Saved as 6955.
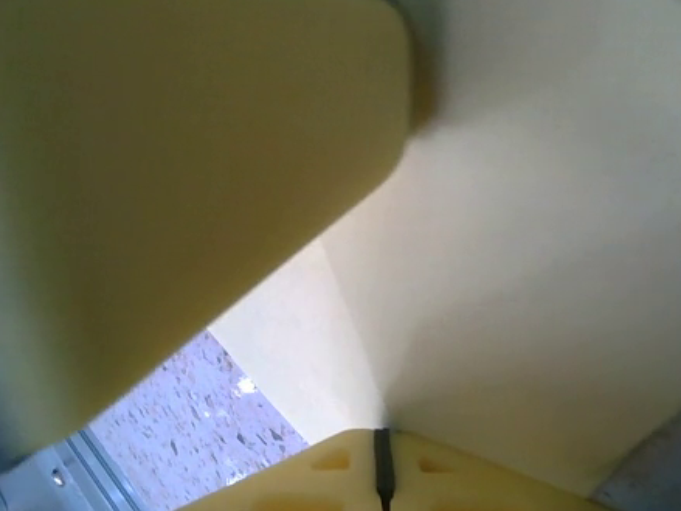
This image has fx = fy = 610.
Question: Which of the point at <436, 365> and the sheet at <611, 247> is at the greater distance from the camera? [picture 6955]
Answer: The point at <436, 365>.

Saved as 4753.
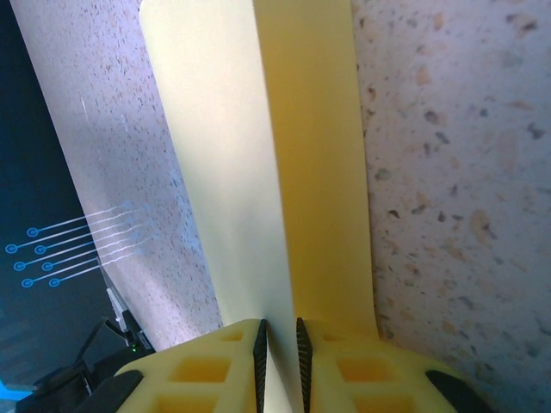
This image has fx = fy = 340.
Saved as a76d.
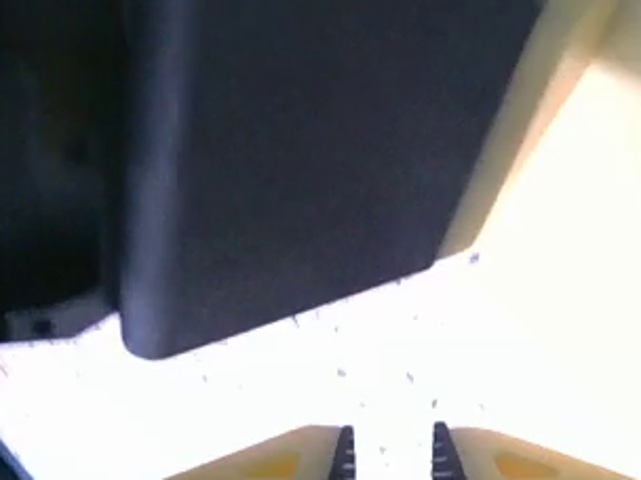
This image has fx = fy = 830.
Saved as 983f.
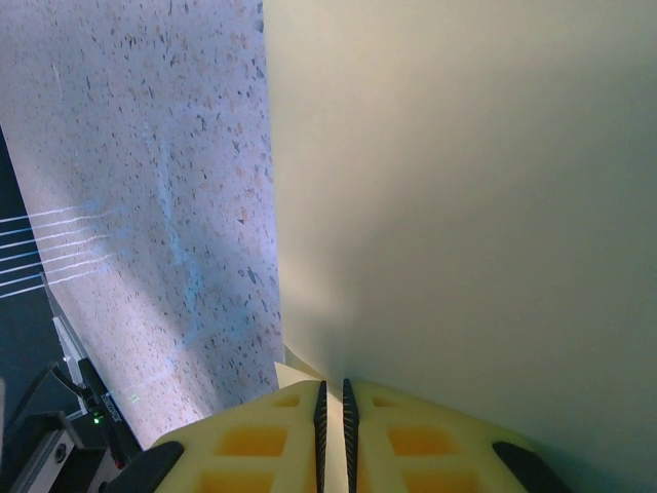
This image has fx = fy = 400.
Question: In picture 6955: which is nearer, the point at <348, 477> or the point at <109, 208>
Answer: The point at <109, 208>.

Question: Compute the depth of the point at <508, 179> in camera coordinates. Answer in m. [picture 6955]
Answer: 0.061 m.

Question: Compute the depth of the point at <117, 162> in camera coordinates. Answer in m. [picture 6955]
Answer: 0.036 m.

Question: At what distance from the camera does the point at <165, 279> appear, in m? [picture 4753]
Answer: 0.250 m.

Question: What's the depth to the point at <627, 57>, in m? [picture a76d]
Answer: 0.113 m.

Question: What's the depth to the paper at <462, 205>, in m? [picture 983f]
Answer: 0.061 m.

